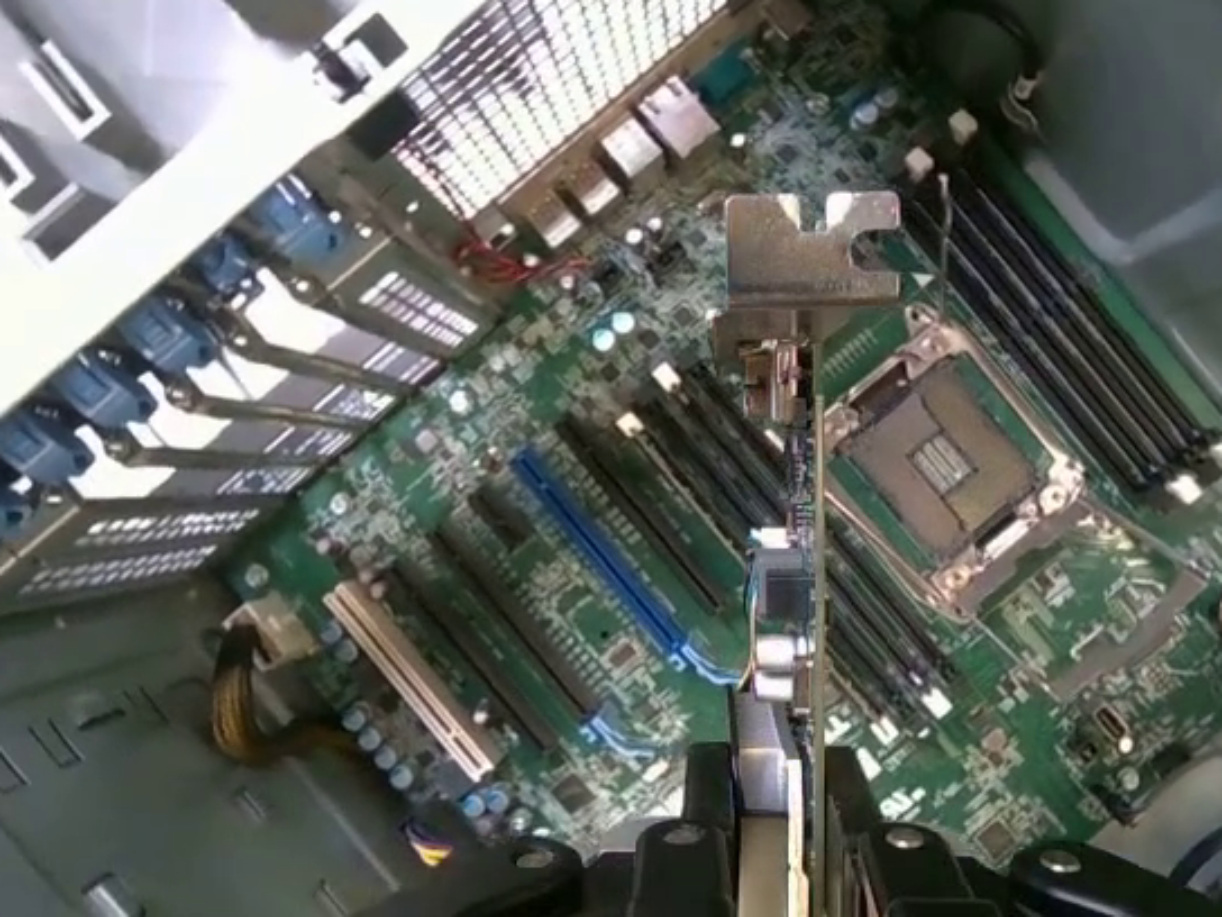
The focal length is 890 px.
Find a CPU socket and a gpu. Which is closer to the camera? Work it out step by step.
CPU socket: pixel (944, 470), depth ~ 31.9 cm
Gpu: pixel (791, 605), depth ~ 14.5 cm
Comparison: 14.5 < 31.9
Answer: gpu
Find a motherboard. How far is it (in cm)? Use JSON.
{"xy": [551, 398], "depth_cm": 32.4}
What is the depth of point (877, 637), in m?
0.318
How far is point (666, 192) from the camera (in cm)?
32.1
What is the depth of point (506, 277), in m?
0.306
